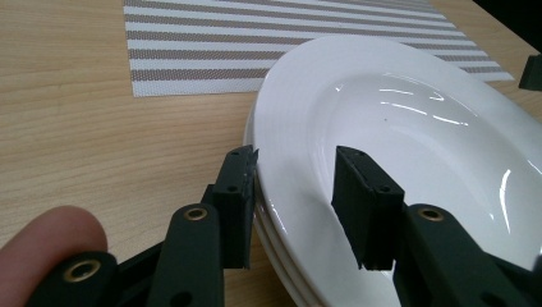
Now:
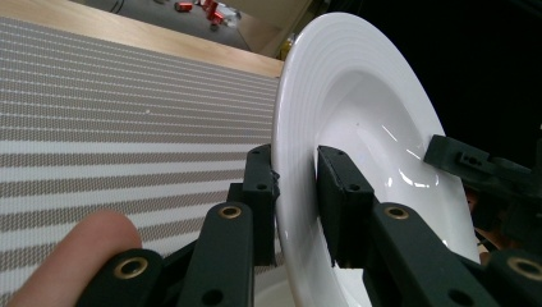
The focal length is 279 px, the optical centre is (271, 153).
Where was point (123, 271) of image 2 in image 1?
on the gripper
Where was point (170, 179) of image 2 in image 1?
[250, 13]
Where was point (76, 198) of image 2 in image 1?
[181, 14]
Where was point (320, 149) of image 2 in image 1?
moved
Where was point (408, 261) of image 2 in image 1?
on the gripper
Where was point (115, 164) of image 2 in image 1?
[206, 0]
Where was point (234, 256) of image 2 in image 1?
on the gripper
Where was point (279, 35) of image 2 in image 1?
out of view
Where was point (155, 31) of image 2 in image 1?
out of view
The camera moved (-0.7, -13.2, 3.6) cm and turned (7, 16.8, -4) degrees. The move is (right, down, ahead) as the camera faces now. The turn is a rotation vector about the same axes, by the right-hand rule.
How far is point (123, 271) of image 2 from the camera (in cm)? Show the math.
In image 1: it moves with the camera, so can't triangulate
Depth by eye ~ 5.7 cm
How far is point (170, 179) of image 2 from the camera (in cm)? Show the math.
In image 1: (250, 13)
Lens distortion: small
With the camera's turn undone = (250, 13) rotated by (-7, -16.8, 4) degrees = (176, 43)
Shift in y = 43 - 179 = -136 px
Pixels from centre = 43 - 153 = -110 px
Depth = (focal length * move down - pixels from centre * move ahead) / shift = (279 * (-13.2) - (-110) * 3.6) / (-136) = (-3682.8 - (-396)) / (-136) = -3286.8 / (-136) = 24.2 cm
